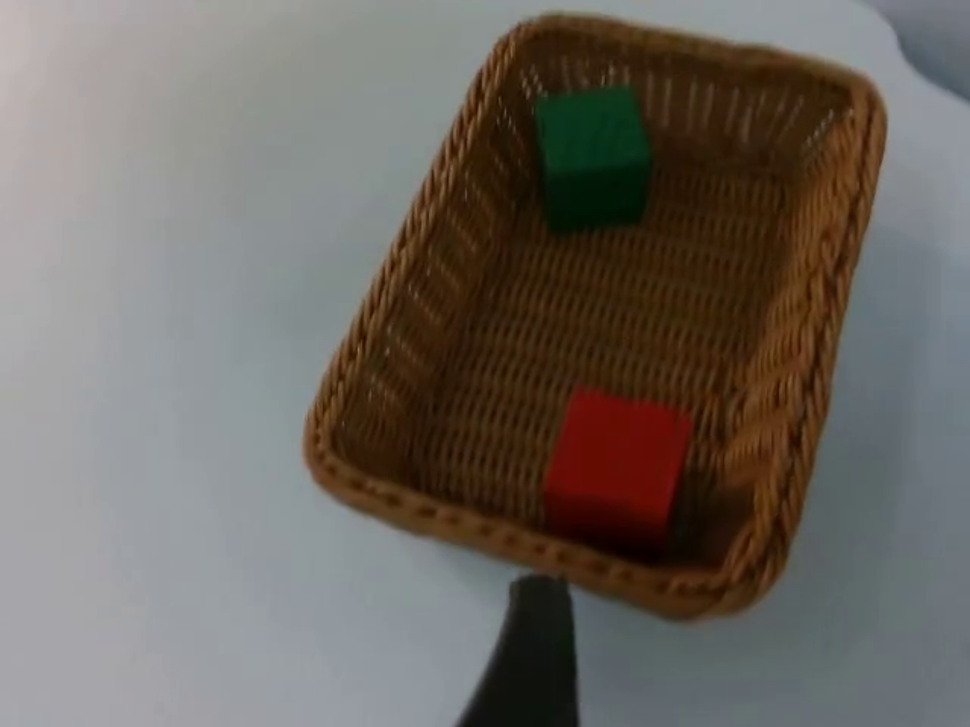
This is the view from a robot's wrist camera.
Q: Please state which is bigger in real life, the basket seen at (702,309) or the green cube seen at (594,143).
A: the basket
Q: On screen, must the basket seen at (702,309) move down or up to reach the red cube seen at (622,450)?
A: down
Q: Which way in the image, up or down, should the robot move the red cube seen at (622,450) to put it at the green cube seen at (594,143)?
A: up
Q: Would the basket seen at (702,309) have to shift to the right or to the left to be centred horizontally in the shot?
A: left
